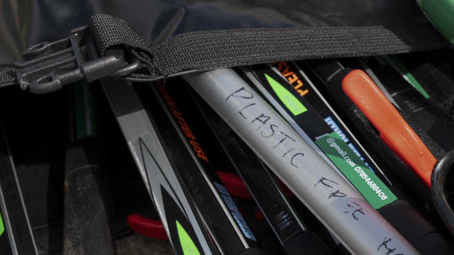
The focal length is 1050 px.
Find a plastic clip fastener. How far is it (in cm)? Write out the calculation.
Location: (68, 64)
Endpoints: (16, 69), (138, 59)
Span in pixels = sqrt((138 - 16)**2 + (69 - 59)**2) = 122 px
Real span ~ 7.2 cm
Depth = focal length * real span / span in pixels = 1050 * 7.2 / 122 = 62.0 cm
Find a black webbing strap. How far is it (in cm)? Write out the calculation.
Location: (251, 44)
Endpoints: (96, 47), (441, 41)
Span in pixels = sqrt((441 - 96)**2 + (47 - 41)**2) = 345 px
Real span ~ 21.2 cm
Depth = focal length * real span / span in pixels = 1050 * 21.2 / 345 = 64.5 cm
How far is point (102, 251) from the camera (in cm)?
66.8
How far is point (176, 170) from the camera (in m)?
0.67
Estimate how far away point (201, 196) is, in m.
0.65
